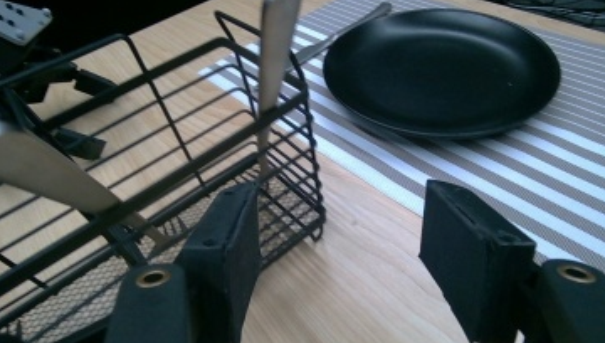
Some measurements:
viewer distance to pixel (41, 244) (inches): 12
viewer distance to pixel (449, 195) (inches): 3
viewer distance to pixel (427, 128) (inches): 12
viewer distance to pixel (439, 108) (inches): 13
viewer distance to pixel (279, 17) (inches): 4
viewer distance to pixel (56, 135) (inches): 13
